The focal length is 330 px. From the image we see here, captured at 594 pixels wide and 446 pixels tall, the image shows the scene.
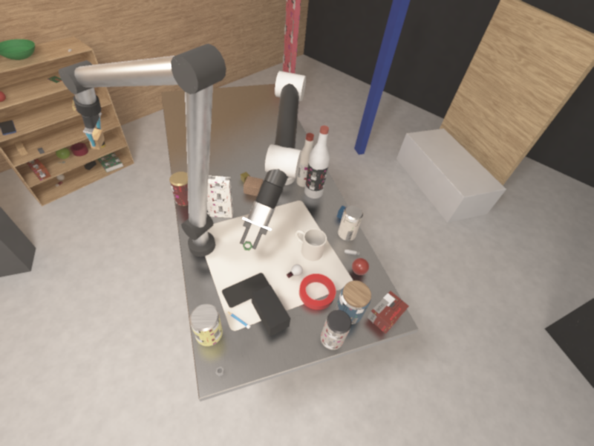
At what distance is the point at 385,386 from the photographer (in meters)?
1.673

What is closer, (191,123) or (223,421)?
(191,123)

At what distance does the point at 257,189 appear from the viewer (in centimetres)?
126.7

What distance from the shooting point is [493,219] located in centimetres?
254.4

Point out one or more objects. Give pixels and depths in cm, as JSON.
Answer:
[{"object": "bottle", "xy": [304, 160], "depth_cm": 125.2}, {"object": "can", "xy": [350, 223], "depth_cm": 111.4}, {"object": "block", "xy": [97, 138], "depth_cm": 105.6}, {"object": "jar", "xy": [354, 299], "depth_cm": 90.1}]

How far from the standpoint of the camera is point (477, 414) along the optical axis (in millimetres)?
1626

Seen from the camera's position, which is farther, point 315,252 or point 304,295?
point 315,252

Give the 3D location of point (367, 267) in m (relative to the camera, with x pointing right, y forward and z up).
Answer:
(0.231, 1.064, -0.146)

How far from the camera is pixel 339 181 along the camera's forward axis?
8.787ft

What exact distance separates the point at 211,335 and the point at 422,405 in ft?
4.272

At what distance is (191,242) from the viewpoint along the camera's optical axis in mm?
1078

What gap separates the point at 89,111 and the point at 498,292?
2357 mm

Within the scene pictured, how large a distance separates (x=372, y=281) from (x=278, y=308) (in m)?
0.343

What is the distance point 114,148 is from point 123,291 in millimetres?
1151

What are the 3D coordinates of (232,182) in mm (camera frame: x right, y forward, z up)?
(-265, 1335, 165)

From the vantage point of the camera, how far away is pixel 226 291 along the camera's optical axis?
3.295 feet

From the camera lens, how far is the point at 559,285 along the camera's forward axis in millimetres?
2184

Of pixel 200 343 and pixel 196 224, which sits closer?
pixel 200 343
